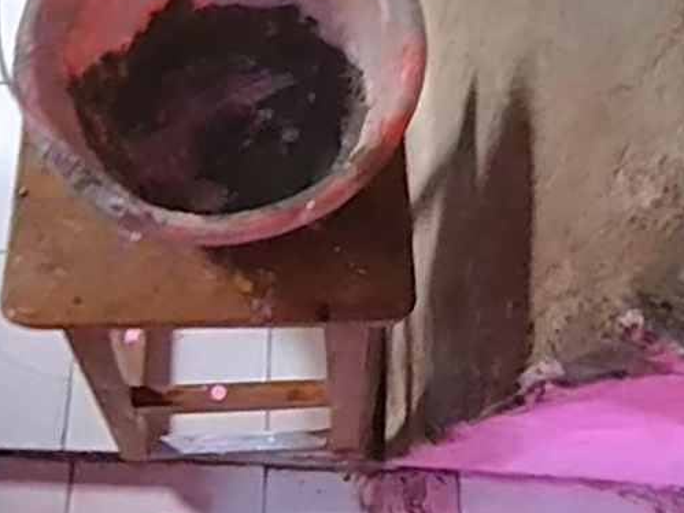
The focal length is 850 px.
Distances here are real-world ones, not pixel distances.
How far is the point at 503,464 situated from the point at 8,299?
3.144 feet

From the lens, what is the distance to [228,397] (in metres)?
0.963

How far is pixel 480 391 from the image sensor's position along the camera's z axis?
67.6cm

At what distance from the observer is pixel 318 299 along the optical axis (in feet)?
2.018

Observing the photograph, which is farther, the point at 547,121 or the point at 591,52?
the point at 547,121

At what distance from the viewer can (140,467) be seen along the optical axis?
1340mm

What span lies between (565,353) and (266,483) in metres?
0.960

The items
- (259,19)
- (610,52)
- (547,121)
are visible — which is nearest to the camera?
(610,52)

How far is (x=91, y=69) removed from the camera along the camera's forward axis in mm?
563

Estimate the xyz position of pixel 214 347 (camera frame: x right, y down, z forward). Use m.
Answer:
(-0.199, 0.138, 1.317)

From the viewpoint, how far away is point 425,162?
1.006 metres

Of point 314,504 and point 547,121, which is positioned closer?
point 547,121

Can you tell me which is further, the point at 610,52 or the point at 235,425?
the point at 235,425

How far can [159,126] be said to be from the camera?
25.08 inches

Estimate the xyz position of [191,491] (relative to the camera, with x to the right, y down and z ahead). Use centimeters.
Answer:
(-23.9, 36.4, 135.6)

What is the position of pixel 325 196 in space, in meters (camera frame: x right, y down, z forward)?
(-0.010, -0.034, 0.472)

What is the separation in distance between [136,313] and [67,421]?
74.5 centimetres

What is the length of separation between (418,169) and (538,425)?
1.781 feet

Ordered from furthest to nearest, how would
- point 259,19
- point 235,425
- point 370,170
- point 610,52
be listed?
point 235,425 → point 259,19 → point 370,170 → point 610,52

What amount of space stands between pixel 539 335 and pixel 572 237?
77 millimetres

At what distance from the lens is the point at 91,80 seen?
56.7 cm

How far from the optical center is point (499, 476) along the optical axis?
1.376 m

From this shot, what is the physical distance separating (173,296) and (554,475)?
934 mm
